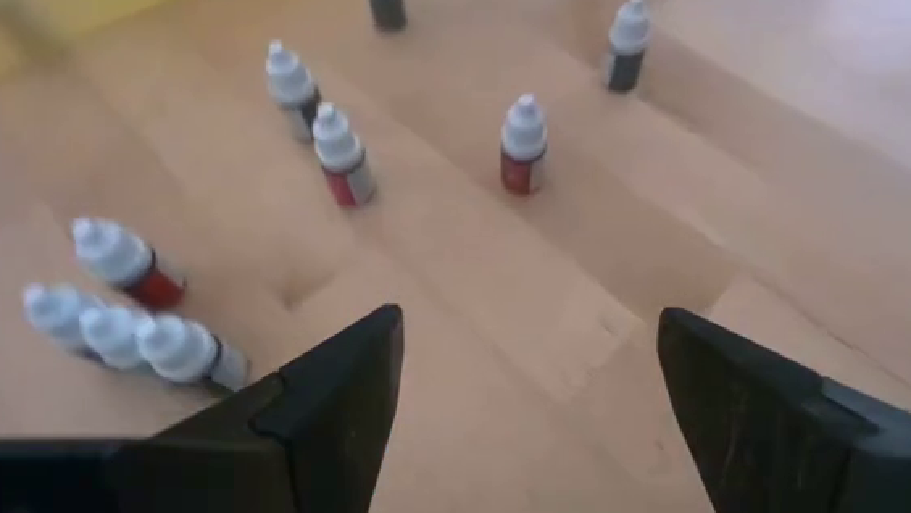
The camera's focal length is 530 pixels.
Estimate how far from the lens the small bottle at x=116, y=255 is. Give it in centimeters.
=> I'd say 17 cm.
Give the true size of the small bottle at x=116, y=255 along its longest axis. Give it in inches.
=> Best guess, 2 in.
